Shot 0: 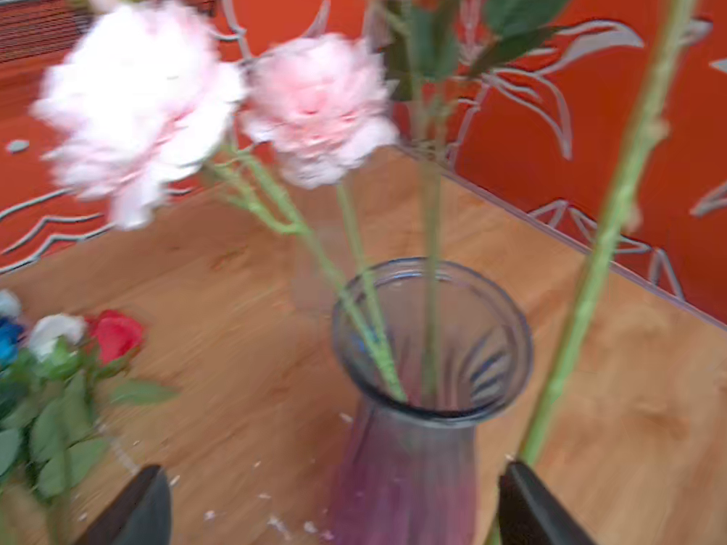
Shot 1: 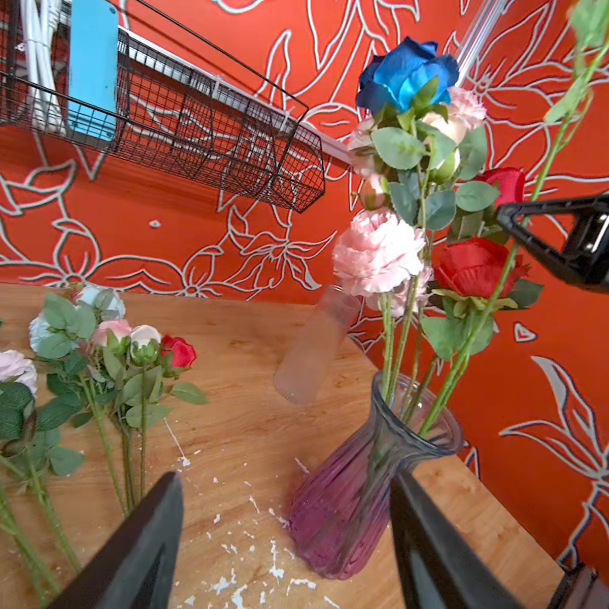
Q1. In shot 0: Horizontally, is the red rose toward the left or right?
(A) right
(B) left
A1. (B)

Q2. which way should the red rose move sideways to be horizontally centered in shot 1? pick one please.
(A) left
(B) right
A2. (B)

